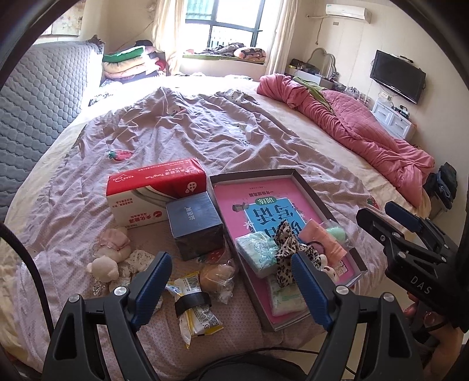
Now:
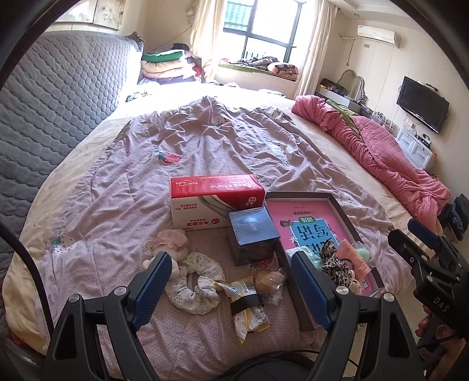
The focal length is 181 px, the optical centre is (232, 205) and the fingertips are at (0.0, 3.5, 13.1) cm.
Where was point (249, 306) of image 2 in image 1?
[190, 307]
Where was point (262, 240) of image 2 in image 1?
[200, 230]
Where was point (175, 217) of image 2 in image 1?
[116, 215]
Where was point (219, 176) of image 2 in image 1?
[157, 165]
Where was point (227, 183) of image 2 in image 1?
[164, 171]
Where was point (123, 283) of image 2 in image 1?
[75, 288]
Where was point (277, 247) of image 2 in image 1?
[225, 236]
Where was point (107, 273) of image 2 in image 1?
[62, 280]
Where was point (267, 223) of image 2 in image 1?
[208, 209]
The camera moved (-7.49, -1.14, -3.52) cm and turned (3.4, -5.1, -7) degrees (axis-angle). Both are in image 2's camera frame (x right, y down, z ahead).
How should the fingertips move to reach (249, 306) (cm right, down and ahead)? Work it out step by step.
In image 1: (190, 307)
Lens distortion: too large to triangulate
Estimated depth ≈ 22.6 cm
Right of the camera ≈ 2.3 cm
Down from the camera ≈ 14.3 cm
From the fingertips = (right, down, depth) - fingertips = (2.3, 14.3, 22.6) - (0.0, 3.5, 13.1) = (2.3, 10.8, 9.5) cm
Would closing now pinch that exact spot? no
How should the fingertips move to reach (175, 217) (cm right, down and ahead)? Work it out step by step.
In image 1: (116, 215)
Lens distortion: too large to triangulate
Estimated depth ≈ 31.0 cm
Right of the camera ≈ -10.2 cm
Down from the camera ≈ 2.2 cm
From the fingertips = (right, down, depth) - fingertips = (-10.2, 2.2, 31.0) - (0.0, 3.5, 13.1) = (-10.2, -1.3, 17.9) cm
Would closing now pinch that exact spot? no
